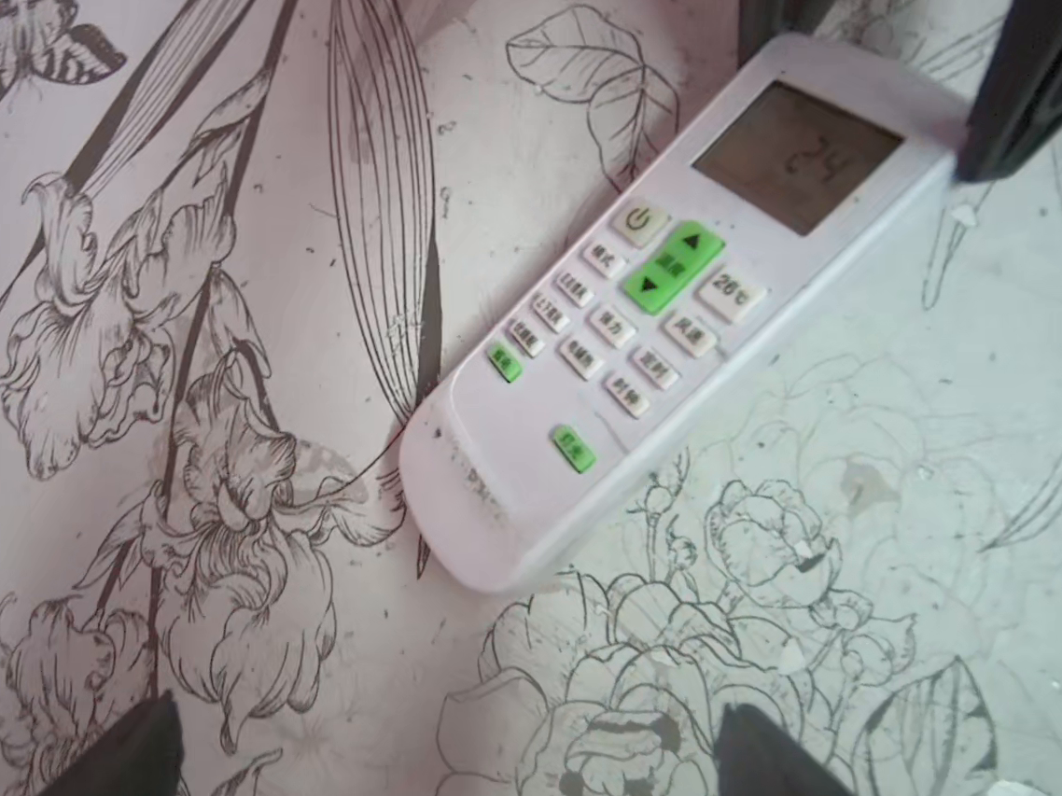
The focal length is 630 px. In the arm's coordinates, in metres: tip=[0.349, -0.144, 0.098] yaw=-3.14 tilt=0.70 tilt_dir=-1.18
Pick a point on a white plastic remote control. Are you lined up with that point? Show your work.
White plastic remote control: at (824, 141)
Where the gripper would land if it went straight down: (531, 632)
Offset right in the picture ≈ 0.073 m
Offset up in the picture ≈ 0.106 m
Picture right, in the arm's axes = (cos(yaw), sin(yaw)) = (cos(-3.14), sin(-3.14)) = (-1.000, -0.002)
Picture up, in the arm's axes = (-sin(yaw), cos(yaw)) = (0.002, -1.000)
Move = offset right × picture right + offset up × picture up = 0.073 × (-1.000, -0.002) + 0.106 × (0.002, -1.000) = (-0.073, -0.106) m
New position = tip + move = (0.349, -0.144) + (-0.073, -0.106) = (0.276, -0.250) m
Length of the move = √((-0.073)² + (-0.106)²) = 0.129 m
Lined up (within 0.02 m)? 0.129 ≥ 0.02, so no
